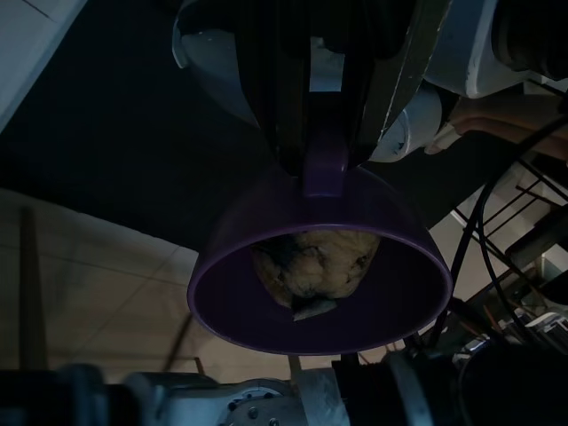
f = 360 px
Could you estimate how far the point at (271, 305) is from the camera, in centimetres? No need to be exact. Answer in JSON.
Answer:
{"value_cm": 16}
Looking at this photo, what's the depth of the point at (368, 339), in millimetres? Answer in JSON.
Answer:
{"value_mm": 149}
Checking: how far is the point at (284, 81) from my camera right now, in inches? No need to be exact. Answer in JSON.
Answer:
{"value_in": 3}
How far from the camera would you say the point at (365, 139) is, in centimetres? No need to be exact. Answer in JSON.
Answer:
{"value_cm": 8}
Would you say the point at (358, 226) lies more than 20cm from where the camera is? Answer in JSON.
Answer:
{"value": false}
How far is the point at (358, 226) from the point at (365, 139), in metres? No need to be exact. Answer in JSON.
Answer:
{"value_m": 0.02}
